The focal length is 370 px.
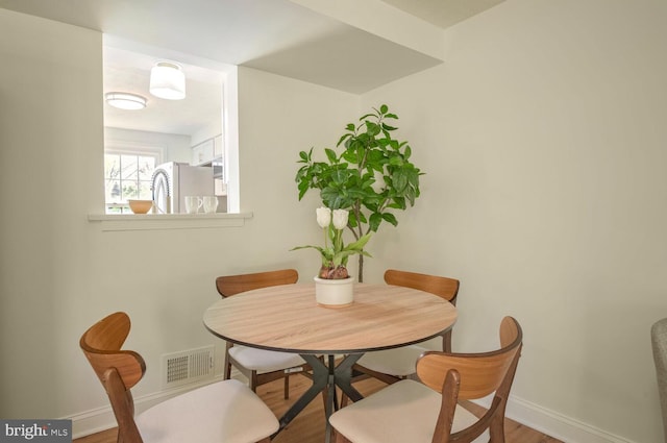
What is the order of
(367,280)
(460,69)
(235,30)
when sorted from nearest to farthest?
(235,30) < (460,69) < (367,280)

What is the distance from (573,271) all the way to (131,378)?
2.02m

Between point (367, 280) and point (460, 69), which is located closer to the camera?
point (460, 69)

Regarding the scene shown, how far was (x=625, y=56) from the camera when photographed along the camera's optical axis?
5.71ft

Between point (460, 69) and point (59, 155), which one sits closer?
point (59, 155)

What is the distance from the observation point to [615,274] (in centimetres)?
177

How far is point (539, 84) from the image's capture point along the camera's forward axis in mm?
2045

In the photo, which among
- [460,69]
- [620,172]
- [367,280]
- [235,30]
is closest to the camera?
[620,172]

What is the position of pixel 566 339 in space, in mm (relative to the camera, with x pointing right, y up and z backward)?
(1227, -620, -1948)

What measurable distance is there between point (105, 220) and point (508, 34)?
2.55 m

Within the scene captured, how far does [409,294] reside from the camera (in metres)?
1.86

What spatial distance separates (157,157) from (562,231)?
557cm

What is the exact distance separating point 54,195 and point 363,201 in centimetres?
171

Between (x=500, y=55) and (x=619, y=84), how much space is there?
678 millimetres

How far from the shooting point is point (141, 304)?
86.4 inches

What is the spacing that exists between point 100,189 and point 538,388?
269cm

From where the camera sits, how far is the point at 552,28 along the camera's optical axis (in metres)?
1.99

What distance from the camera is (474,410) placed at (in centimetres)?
233

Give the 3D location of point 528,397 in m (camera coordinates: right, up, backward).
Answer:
(1.12, -1.01, -2.12)

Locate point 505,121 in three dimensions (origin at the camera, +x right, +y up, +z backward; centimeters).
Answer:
(103, 60, -220)

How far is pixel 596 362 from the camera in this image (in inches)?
72.4

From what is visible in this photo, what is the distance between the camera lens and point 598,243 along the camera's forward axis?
183 centimetres

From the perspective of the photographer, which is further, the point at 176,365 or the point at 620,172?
the point at 176,365
